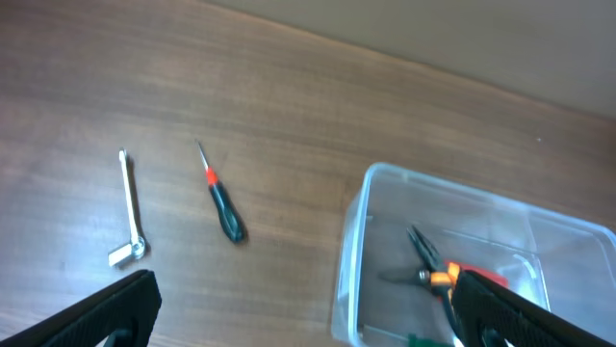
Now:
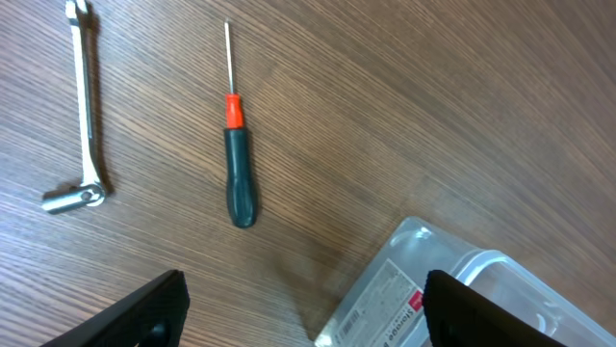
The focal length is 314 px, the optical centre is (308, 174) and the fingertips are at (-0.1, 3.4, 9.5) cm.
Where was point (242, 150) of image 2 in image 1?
[222, 193]
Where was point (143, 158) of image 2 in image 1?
[166, 221]
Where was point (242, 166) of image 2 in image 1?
[224, 200]
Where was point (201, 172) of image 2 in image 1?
[203, 219]
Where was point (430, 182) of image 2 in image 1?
[352, 184]
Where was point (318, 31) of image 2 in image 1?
[244, 131]
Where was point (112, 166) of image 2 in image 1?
[147, 230]
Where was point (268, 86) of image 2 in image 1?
[227, 164]
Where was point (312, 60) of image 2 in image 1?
[247, 145]
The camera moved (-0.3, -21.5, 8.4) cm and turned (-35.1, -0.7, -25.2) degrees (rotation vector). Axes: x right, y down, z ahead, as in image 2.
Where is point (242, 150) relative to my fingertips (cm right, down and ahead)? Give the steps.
Match in image 1: (222, 193)
Lens distortion: small
Without the rotation = (222, 193) rotated by (35.1, 0.7, 25.2) degrees = (257, -63)
Shift in y = -63 - 150 = -213 px
Pixels from centre = -63 - 174 = -237 px
Depth = (focal length * move down - pixels from centre * move ahead) / shift = (314 * (-21.5) - (-237) * 8.4) / (-213) = (-6751 - (-1990.8)) / (-213) = -4760.2 / (-213) = 22.3 cm
Right of the camera = (x - centre x) * depth / focal length = (242 - 308) * 22.3 / 314 = -4.7 cm
Down from the camera = (y - centre y) * depth / focal length = (150 - 174) * 22.3 / 314 = -1.7 cm
From the fingertips = (right, down, depth) - fingertips = (-4.7, -1.7, 22.3) - (-0.1, 3.4, 9.5) = (-4.6, -5.1, 12.8) cm
Between the fingers? no
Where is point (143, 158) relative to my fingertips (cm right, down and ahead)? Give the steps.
Match in image 1: (166, 221)
Lens distortion: small
Without the rotation = (166, 221) rotated by (35.1, 0.7, 25.2) degrees = (186, -57)
Shift in y = -57 - 158 = -215 px
Pixels from centre = -57 - 174 = -231 px
Depth = (focal length * move down - pixels from centre * move ahead) / shift = (314 * (-21.5) - (-231) * 8.4) / (-215) = (-6751 - (-1940.4)) / (-215) = -4810.6 / (-215) = 22.4 cm
Right of the camera = (x - centre x) * depth / focal length = (143 - 308) * 22.4 / 314 = -11.8 cm
Down from the camera = (y - centre y) * depth / focal length = (158 - 174) * 22.4 / 314 = -1.1 cm
From the fingertips = (right, down, depth) - fingertips = (-11.8, -1.1, 22.4) - (-0.1, 3.4, 9.5) = (-11.7, -4.5, 12.9) cm
Between the fingers? no
